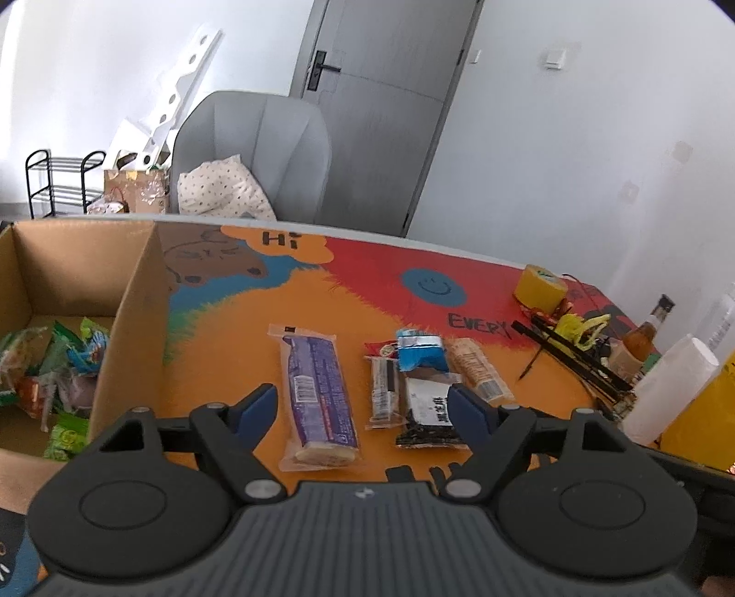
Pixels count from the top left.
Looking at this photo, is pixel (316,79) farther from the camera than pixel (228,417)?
yes
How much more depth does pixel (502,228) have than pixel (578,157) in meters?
~0.386 meters
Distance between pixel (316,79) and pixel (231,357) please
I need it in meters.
~1.729 meters
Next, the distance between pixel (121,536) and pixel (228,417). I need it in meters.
~0.063 meters
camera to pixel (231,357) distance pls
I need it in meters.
~0.273 meters
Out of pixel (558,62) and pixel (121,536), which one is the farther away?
pixel (558,62)
